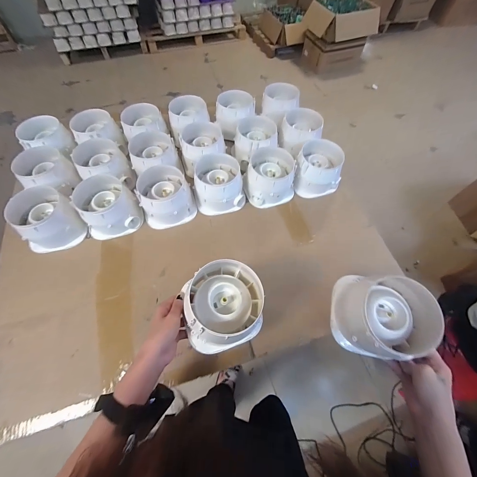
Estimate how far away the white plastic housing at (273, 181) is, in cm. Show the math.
Edges: (269, 147), (269, 207)
True size ≈ 16.7 cm
Size in the image = 207 − 147 = 60 px
Focal length ≈ 230 px
Distance from the camera = focal length × true size ÷ size in the image = 230 × 16.7 ÷ 60 = 64.0 cm
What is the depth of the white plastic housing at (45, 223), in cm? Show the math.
Edges: (20, 191), (71, 247)
True size ≈ 18.5 cm
Size in the image = √((71 − 20)² + (247 − 191)²) = 76 px
Distance from the camera = focal length × true size ÷ size in the image = 230 × 18.5 ÷ 76 = 56.0 cm
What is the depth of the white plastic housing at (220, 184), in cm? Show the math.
Edges: (217, 153), (217, 215)
True size ≈ 16.8 cm
Size in the image = 215 − 153 = 62 px
Distance from the camera = focal length × true size ÷ size in the image = 230 × 16.8 ÷ 62 = 62.3 cm
